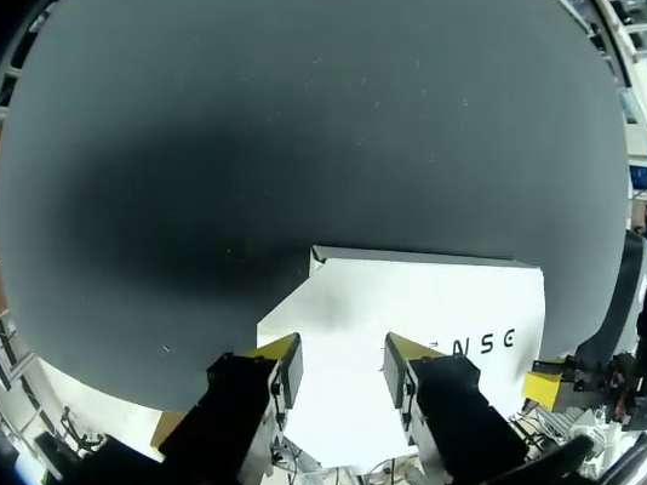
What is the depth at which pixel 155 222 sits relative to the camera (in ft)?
0.520

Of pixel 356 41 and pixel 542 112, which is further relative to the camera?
pixel 542 112

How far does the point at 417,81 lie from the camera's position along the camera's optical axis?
6.43 inches

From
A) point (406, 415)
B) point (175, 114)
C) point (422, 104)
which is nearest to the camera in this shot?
point (406, 415)

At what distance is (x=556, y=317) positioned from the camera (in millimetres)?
242

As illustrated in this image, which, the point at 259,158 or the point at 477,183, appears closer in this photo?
the point at 259,158

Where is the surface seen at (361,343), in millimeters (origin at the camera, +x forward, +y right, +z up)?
(142, 22, -60)

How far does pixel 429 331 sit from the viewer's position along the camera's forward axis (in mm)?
149

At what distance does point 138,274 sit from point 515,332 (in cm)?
31.6

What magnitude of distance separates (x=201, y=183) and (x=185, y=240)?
42 millimetres

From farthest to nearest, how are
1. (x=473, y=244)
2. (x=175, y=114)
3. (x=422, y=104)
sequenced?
(x=473, y=244) > (x=422, y=104) > (x=175, y=114)

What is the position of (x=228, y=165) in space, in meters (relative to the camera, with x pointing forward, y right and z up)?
(0.159, -0.065, 0.052)

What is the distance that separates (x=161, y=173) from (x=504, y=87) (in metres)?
0.314

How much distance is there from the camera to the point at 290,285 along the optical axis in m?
0.180

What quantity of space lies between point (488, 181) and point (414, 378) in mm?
191

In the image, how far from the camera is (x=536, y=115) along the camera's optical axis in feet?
0.594

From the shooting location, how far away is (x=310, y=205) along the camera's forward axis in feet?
0.564

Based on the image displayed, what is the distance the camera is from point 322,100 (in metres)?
0.159

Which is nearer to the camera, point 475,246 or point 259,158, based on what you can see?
point 259,158

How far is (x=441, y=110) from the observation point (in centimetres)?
17.0

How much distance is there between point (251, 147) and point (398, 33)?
0.155 meters

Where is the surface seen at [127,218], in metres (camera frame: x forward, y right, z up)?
(0.154, -0.152, 0.019)

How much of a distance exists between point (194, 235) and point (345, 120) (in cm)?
13.3
